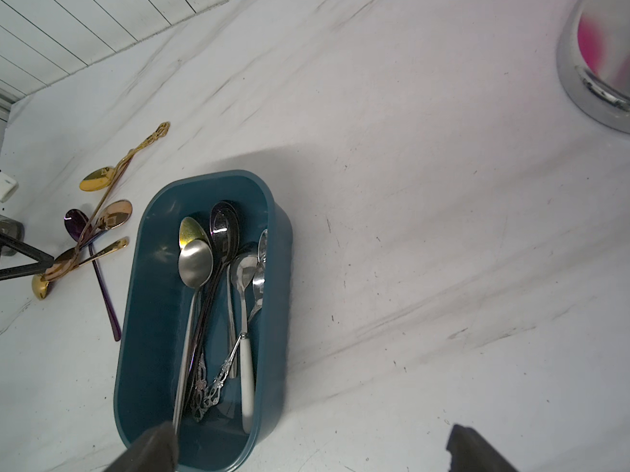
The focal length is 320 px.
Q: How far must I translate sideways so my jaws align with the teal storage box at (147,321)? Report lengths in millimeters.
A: The side offset from the fingertips to the teal storage box at (147,321) works out to 172 mm left.
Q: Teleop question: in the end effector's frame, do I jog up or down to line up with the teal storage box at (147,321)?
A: In the end effector's frame, pointing straight at the teal storage box at (147,321) requires the gripper to move down.
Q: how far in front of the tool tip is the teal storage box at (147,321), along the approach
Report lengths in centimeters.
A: The approach-axis offset between the TCP and the teal storage box at (147,321) is 21.2 cm.
